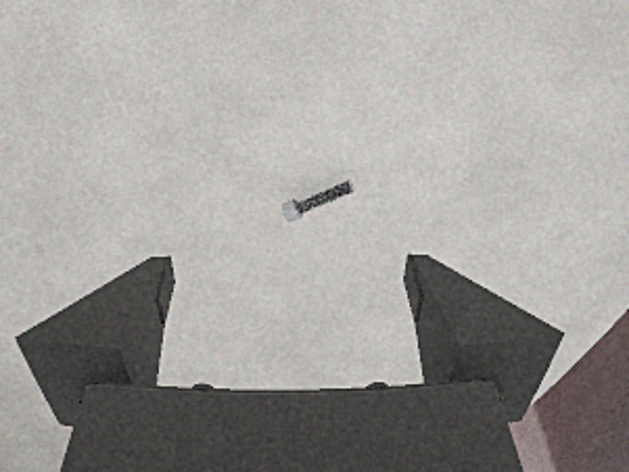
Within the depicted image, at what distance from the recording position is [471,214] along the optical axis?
0.24 meters

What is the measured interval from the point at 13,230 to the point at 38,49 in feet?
0.35

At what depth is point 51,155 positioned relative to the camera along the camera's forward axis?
0.701ft

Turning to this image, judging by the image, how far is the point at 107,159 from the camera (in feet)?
0.71

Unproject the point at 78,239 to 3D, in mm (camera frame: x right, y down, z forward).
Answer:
(-118, 4, 245)

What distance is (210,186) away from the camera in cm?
22.7

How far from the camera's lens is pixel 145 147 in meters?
0.21

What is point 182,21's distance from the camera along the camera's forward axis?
178 millimetres

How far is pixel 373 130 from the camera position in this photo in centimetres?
21.1

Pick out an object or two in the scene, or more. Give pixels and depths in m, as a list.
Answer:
- bolt [314,201]: 0.225 m

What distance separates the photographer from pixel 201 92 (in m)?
0.20

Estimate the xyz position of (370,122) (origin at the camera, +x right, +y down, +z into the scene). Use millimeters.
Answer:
(23, -46, 209)
